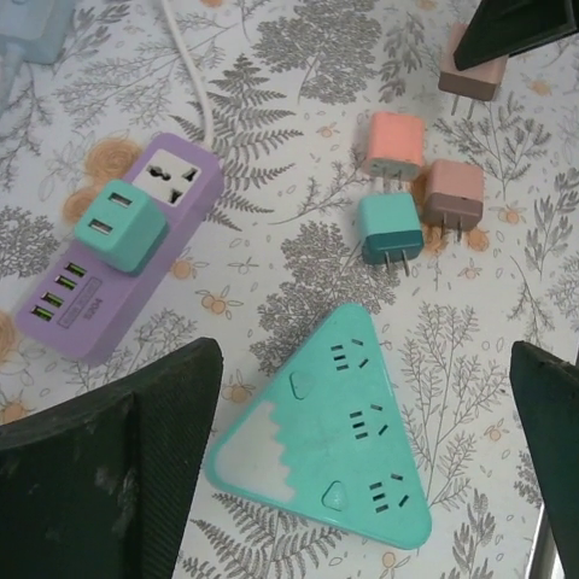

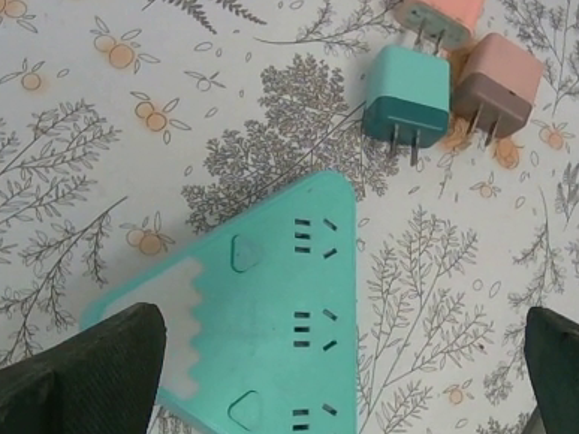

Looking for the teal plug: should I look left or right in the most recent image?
right
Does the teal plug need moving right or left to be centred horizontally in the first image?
right
